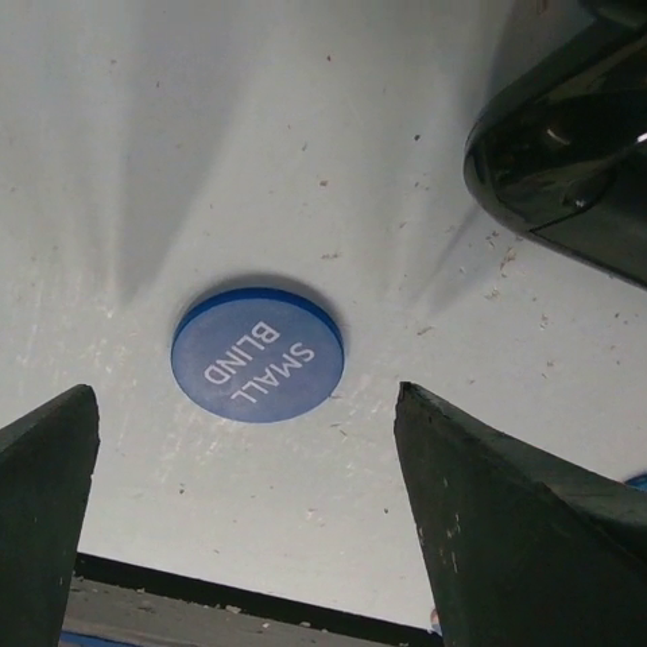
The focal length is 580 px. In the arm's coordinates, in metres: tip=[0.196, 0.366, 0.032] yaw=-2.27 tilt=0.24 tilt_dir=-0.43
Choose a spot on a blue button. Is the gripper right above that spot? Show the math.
Blue button: pixel (256, 347)
Spot straight below the gripper: (249, 352)
Error right in the image ≈ 0.002 m
Error up in the image ≈ 0.003 m
Image right, in the arm's axes = (cos(yaw), sin(yaw)) = (cos(-2.27), sin(-2.27)) = (-0.644, -0.765)
Image up, in the arm's axes = (-sin(yaw), cos(yaw)) = (0.765, -0.644)
Move = error right × image right + error up × image up = 0.002 × (-0.644, -0.765) + 0.003 × (0.765, -0.644) = (0.001, -0.003) m
Target = tip + move = (0.196, 0.366) + (0.001, -0.003) = (0.197, 0.363) m
Distance to move = √(0.001² + (-0.003)²) = 0.003 m
Lined up (within 0.02 m)? 0.003 < 0.02, so yes
